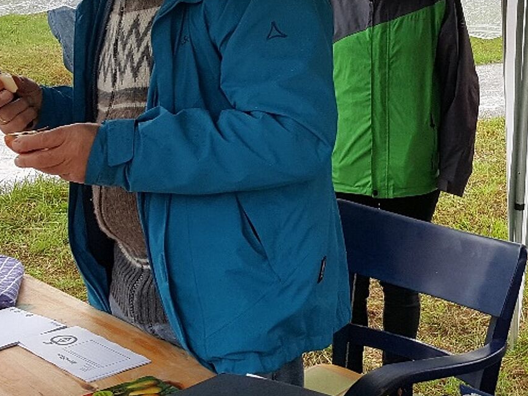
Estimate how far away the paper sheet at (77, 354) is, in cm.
138.0
